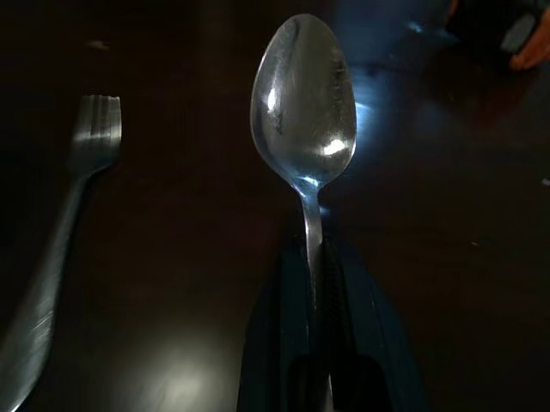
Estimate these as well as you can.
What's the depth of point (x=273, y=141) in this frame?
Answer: I'd estimate 12.2 centimeters.
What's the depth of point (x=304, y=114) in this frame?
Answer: I'd estimate 12.2 centimeters.
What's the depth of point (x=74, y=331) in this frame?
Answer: I'd estimate 12.7 centimeters.
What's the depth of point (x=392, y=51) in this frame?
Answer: I'd estimate 30.2 centimeters.
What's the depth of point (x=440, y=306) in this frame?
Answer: I'd estimate 14.6 centimeters.
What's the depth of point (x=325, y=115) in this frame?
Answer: I'd estimate 12.4 centimeters.
